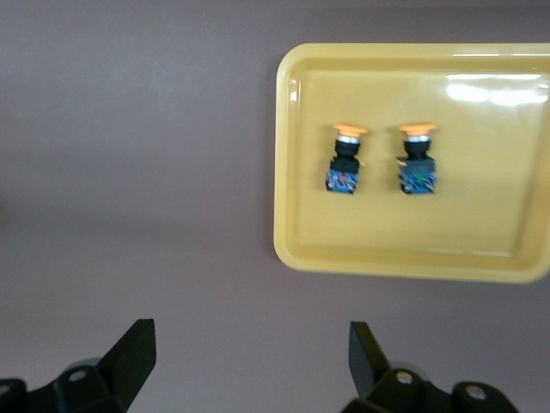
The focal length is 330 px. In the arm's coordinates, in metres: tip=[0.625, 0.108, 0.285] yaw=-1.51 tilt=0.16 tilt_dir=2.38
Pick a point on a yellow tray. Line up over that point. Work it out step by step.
Yellow tray: at (482, 230)
Going straight down, the gripper lands at: (290, 207)
Offset right in the picture ≈ 0.240 m
Offset up in the picture ≈ -0.030 m
Picture right, in the arm's axes = (cos(yaw), sin(yaw)) = (cos(-1.51), sin(-1.51)) = (0.061, -0.998)
Picture up, in the arm's axes = (-sin(yaw), cos(yaw)) = (0.998, 0.061)
Move = offset right × picture right + offset up × picture up = 0.240 × (0.061, -0.998) + (-0.030) × (0.998, 0.061) = (-0.015, -0.241) m
New position = tip + move = (0.625, 0.108) + (-0.015, -0.241) = (0.610, -0.133) m
Length of the move = √((-0.015)² + (-0.241)²) = 0.241 m
Lined up to begin with (within 0.02 m)? 0.241 ≥ 0.02, so no
